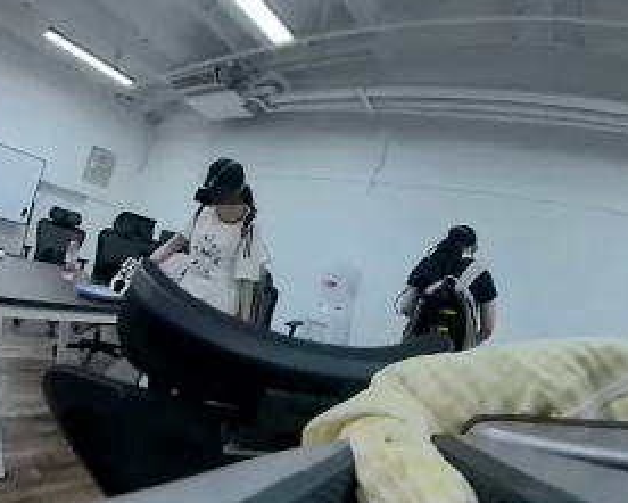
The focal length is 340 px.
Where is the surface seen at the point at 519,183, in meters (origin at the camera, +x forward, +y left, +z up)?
(2.506, -1.689, 0.604)

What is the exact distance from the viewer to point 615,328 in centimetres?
185.2

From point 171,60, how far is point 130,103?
1.162 meters

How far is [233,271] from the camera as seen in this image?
1.725 m

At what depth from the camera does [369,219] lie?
3.188 m

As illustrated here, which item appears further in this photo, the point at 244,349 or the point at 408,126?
the point at 408,126

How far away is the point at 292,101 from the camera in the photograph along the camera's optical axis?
3428 millimetres

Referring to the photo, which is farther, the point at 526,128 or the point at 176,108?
the point at 176,108

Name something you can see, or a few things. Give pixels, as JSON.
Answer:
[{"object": "cloth", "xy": [426, 474]}]

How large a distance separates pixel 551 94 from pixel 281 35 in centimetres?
207.5

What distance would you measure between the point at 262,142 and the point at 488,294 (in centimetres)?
334.3

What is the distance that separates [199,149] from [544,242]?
449.0cm

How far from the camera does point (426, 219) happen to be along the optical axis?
113.45 inches

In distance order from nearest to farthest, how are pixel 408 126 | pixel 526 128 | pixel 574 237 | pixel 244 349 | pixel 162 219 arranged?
pixel 244 349
pixel 574 237
pixel 526 128
pixel 408 126
pixel 162 219

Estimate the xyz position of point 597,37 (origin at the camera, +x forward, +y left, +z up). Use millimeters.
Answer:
(1908, -2136, 1800)

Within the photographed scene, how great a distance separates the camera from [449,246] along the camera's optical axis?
1.894 m

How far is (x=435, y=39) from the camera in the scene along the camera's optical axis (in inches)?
108.64

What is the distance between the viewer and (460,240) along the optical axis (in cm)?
192.3
